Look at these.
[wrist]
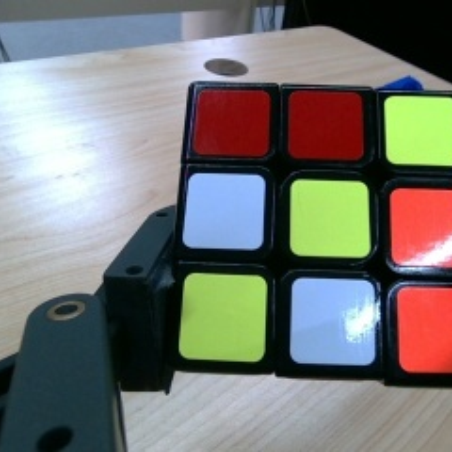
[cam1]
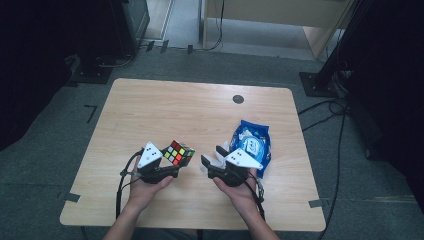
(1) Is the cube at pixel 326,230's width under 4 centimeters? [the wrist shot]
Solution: yes
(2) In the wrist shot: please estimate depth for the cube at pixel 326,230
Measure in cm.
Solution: It's about 8.6 centimeters away.
